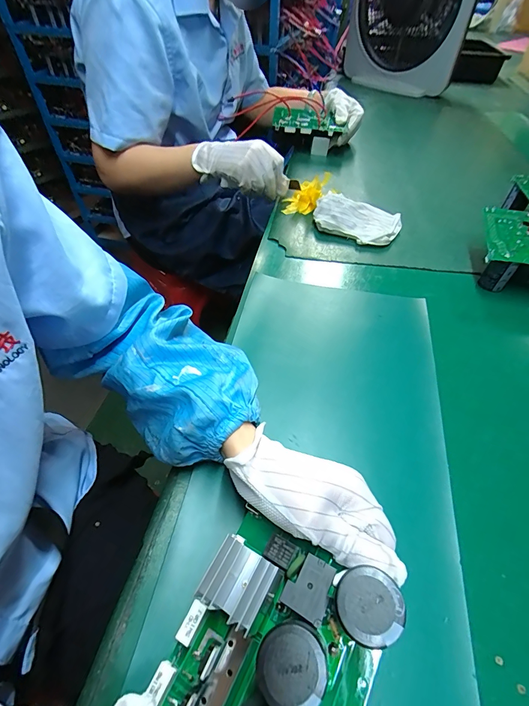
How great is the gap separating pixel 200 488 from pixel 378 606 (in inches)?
6.33

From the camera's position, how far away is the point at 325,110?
74.8 cm

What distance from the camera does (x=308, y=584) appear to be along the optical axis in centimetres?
21.0

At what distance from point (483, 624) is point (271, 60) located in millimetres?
1189

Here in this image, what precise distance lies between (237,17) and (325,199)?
417 millimetres

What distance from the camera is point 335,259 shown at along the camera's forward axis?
514 mm

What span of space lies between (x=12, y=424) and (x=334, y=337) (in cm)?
32.4

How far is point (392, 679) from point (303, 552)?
99mm

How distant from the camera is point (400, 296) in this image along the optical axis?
458mm

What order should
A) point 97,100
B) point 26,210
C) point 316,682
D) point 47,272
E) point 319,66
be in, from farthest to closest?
1. point 319,66
2. point 97,100
3. point 47,272
4. point 26,210
5. point 316,682

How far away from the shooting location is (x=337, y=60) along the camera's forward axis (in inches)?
49.82

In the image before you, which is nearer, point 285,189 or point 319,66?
point 285,189

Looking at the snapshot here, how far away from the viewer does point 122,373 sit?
29.5cm

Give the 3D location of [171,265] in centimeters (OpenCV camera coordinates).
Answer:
(-21.7, -20.4, 80.8)

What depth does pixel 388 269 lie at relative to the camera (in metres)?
0.50

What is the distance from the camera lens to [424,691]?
218 mm

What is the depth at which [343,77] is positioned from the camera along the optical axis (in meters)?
1.27

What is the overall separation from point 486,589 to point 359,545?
117 mm

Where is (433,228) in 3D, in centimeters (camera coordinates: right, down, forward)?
(30.9, -22.8, 63.1)

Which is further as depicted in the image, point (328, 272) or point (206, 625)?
point (328, 272)

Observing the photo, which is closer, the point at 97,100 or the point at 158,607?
the point at 158,607

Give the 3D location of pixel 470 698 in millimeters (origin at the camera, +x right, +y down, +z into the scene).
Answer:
(128, 214, 213)

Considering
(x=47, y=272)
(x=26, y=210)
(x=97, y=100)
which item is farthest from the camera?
(x=97, y=100)
